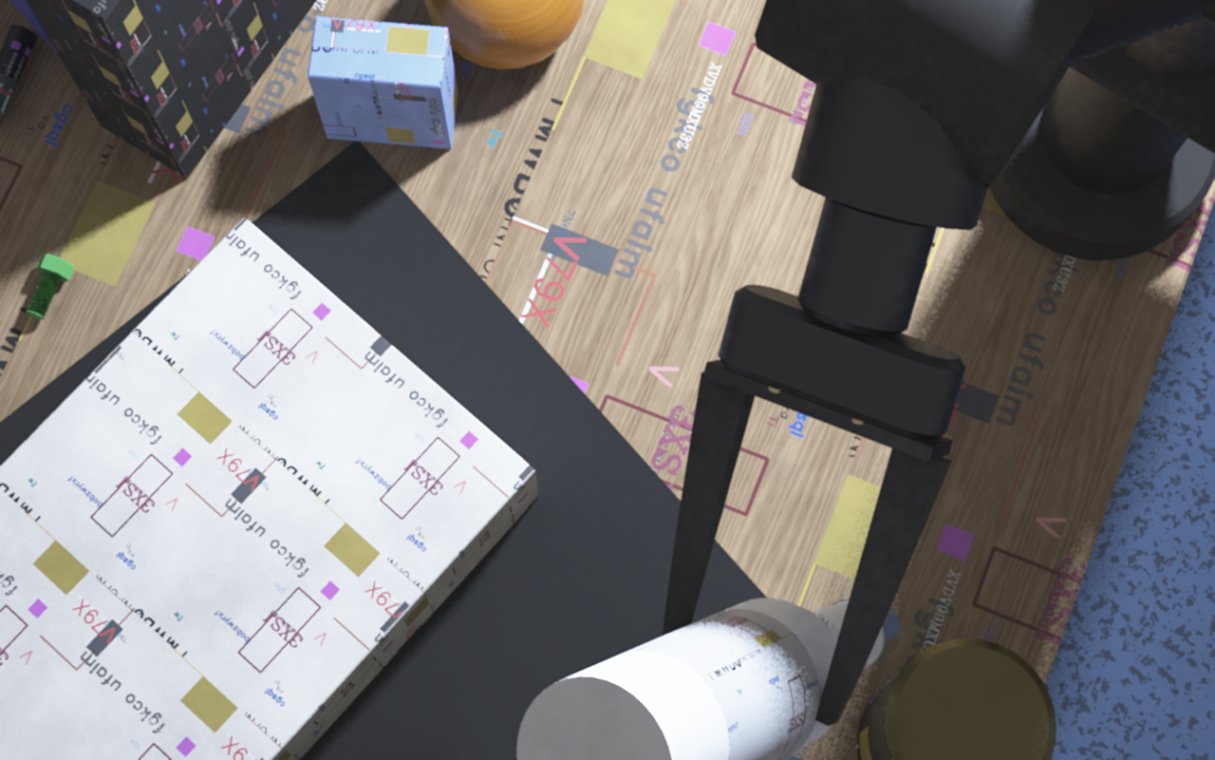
Of the box located at 383,82 and the bottle located at 700,691, the one farther from the camera is the box.
Of pixel 1191,657 and pixel 358,119, the one farther from the camera is pixel 1191,657.
Between the bottle located at 700,691 and the bolt located at 48,283, the distance is 488 mm.
The z-distance from the camera to the bolt located at 48,283 is 1066 mm.
The camera is separated from pixel 107,409 by 997 mm.
Measured point to point, the box located at 383,82 and pixel 943,339 are 306 mm apart.
The estimated distance from pixel 358,119 to pixel 1094,148 is 360 mm.
